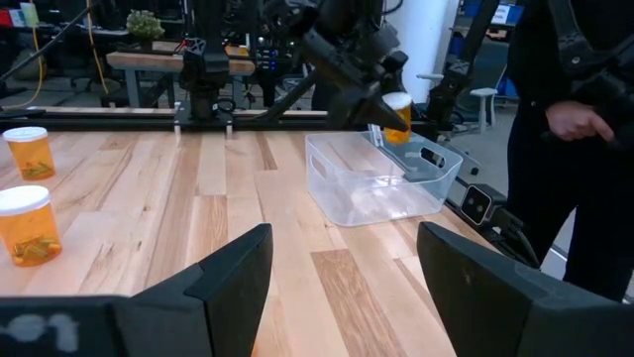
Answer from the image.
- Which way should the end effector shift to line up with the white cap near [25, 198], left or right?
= left
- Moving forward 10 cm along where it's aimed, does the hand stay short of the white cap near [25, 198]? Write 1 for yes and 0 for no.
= 1
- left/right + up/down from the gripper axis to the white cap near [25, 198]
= 28.4 cm to the left, 6.0 cm down
